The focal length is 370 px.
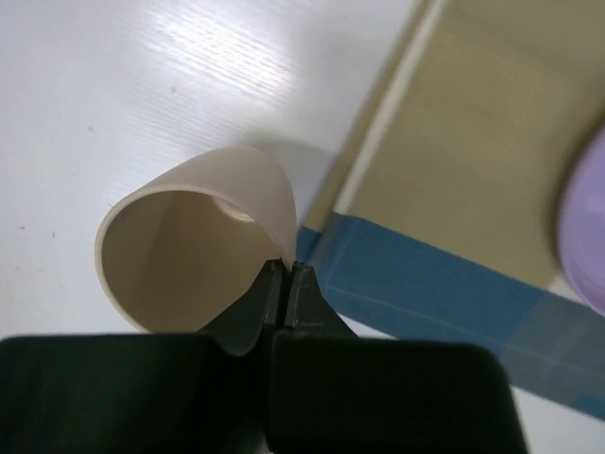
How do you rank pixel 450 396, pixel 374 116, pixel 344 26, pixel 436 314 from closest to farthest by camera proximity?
1. pixel 450 396
2. pixel 344 26
3. pixel 374 116
4. pixel 436 314

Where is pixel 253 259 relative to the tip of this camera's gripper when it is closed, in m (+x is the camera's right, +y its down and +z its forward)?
(-0.020, -0.001, 0.051)

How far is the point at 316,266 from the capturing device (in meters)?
0.29

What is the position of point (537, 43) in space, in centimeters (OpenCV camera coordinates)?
(14.4, -11.4, 22.5)

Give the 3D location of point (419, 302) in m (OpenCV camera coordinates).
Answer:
(0.095, 0.058, 0.301)

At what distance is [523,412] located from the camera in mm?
350

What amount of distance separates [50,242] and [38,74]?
123 millimetres

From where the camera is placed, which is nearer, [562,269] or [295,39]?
[295,39]

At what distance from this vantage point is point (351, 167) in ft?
0.84

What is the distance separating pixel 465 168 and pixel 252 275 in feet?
0.55

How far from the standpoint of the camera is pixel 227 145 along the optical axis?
25.4cm

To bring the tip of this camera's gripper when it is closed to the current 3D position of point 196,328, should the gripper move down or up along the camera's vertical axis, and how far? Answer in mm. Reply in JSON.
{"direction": "down", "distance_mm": 27}

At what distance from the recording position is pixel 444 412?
30mm

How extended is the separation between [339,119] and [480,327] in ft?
0.69

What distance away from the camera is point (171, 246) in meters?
0.18

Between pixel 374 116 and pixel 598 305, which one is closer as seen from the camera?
pixel 374 116

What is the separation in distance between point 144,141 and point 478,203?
0.788 feet

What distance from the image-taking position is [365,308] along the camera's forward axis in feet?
1.00

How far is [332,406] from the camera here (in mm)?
31

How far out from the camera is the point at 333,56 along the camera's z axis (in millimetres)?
230

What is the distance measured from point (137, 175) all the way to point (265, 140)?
96mm

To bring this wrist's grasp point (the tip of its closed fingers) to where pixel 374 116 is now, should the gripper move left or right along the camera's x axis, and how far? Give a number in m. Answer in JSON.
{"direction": "right", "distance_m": 0.054}

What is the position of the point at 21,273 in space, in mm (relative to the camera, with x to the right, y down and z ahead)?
(-228, 35, 298)

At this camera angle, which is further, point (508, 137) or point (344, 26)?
point (508, 137)

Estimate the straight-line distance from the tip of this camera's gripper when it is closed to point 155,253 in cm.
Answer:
6.7

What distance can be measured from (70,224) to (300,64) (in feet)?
0.68

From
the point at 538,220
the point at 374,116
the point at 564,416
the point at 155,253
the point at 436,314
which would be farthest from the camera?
the point at 564,416
